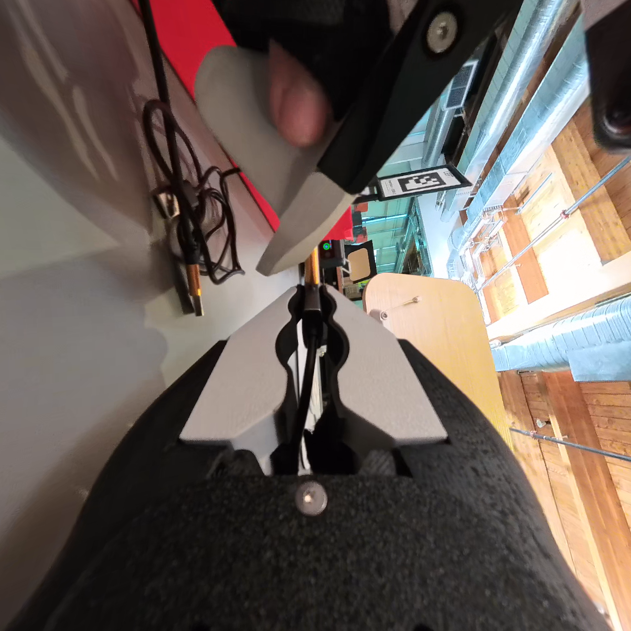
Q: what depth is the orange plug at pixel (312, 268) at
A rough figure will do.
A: About 13cm
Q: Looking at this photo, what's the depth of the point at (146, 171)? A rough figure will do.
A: About 13cm
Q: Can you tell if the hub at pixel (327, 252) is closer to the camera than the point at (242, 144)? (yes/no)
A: No
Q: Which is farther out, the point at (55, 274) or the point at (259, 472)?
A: The point at (55, 274)
